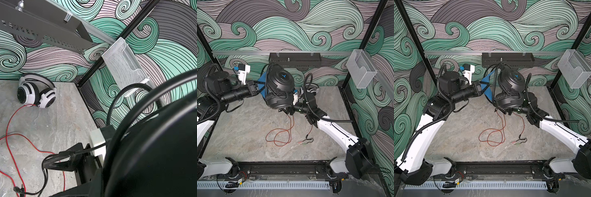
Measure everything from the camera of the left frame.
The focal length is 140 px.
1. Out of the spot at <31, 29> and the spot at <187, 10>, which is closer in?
The spot at <31, 29> is closer to the camera.
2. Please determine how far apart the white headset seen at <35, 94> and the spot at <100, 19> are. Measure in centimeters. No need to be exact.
Approximately 44 cm.
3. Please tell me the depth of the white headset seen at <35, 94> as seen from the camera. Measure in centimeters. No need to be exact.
Roughly 59 cm.
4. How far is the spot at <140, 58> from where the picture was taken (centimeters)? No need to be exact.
Maybe 77 cm.
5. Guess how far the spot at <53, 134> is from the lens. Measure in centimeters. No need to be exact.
Around 65 cm.
